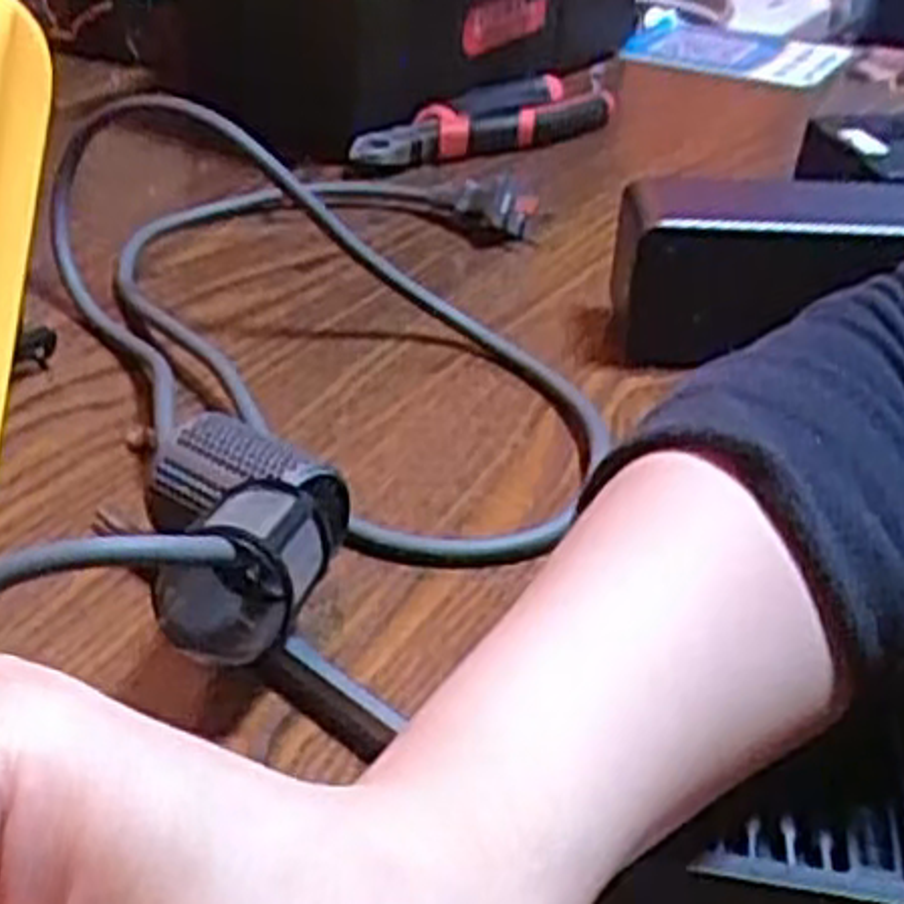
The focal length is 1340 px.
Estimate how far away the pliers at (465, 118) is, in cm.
69.3
